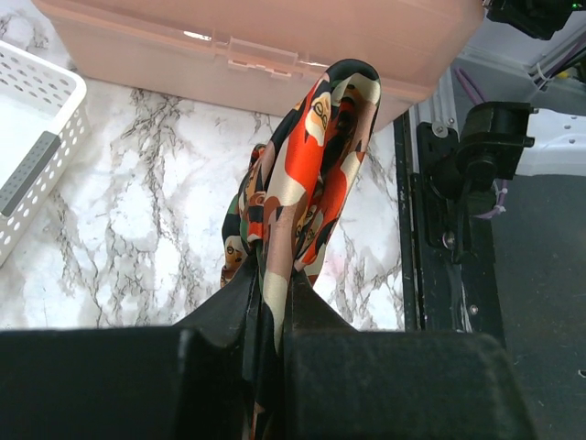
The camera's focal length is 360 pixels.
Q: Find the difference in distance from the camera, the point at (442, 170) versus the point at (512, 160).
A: 8.9 cm
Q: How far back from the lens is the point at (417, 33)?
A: 34.9 cm
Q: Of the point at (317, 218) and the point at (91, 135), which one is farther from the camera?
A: the point at (91, 135)
